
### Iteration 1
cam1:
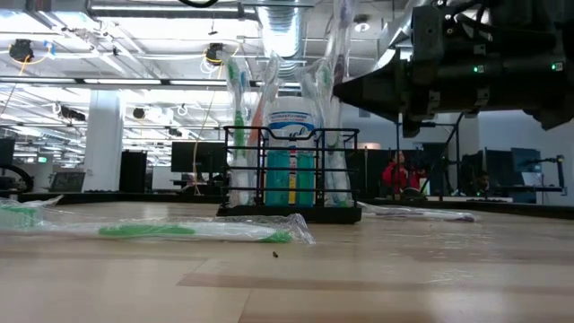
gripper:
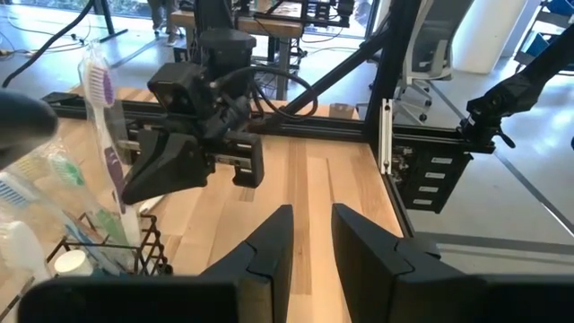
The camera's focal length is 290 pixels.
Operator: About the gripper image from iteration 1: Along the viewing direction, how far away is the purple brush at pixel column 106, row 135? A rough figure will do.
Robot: 0.2 m
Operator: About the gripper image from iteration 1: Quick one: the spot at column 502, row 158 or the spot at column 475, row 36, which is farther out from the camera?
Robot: The spot at column 475, row 36

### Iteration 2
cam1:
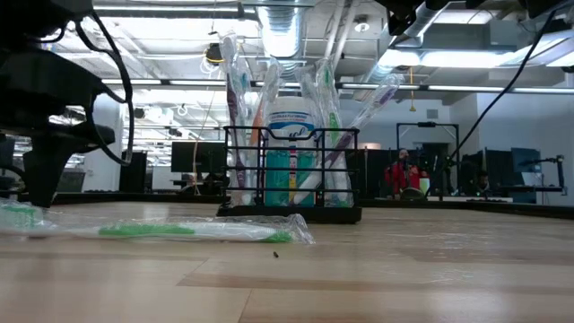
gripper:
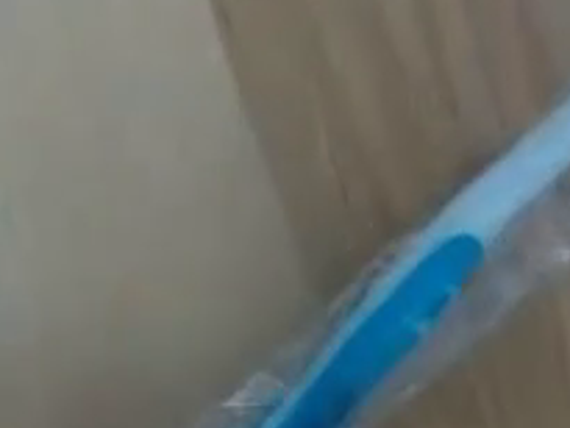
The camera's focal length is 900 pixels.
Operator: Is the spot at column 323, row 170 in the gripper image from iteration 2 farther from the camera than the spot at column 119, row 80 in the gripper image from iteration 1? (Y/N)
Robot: N
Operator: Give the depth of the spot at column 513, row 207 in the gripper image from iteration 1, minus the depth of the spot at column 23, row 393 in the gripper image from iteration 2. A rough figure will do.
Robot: 1.7 m
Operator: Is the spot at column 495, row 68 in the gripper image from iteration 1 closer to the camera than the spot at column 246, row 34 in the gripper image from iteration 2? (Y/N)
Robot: N
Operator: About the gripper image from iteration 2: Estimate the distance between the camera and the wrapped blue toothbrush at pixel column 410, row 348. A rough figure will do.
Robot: 0.1 m
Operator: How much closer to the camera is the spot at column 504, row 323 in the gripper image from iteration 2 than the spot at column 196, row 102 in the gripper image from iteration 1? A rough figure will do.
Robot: 0.2 m
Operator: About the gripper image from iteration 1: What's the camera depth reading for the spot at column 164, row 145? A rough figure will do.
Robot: 0.3 m
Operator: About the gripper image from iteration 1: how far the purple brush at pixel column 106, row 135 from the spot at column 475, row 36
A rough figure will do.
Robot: 4.3 m
